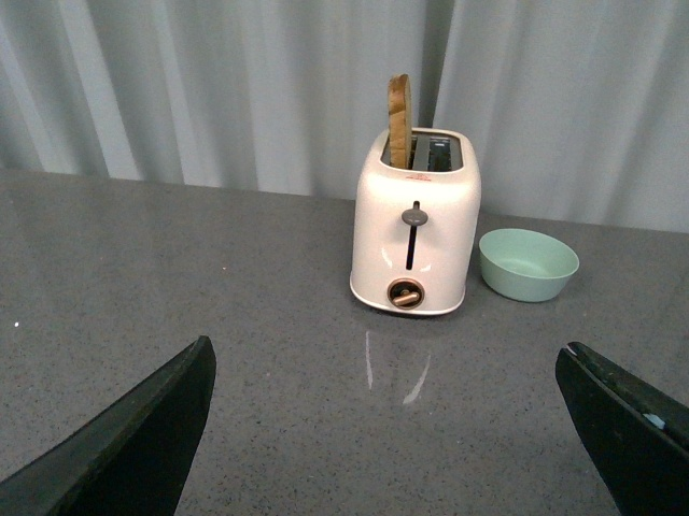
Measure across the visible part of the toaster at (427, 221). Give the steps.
Real size ≈ 12.1 cm
Edge pixels: (355, 214), (475, 227)
Size in pixels = √((475 - 355)² + (227 - 214)²) = 121 px
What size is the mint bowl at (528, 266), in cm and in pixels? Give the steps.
Real size ≈ 11.2 cm
Edge pixels: (480, 259), (574, 272)
Size in pixels = √((574 - 480)² + (272 - 259)²) = 95 px
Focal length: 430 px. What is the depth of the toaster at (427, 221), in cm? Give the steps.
Distance = focal length · real size / size in pixels = 430 · 12.1 / 121 = 43.0 cm
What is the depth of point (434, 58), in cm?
63.0
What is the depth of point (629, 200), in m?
0.710
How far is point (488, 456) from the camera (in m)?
0.344
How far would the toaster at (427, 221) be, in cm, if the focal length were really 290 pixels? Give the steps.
Distance = focal length · real size / size in pixels = 290 · 12.1 / 121 = 29.0 cm
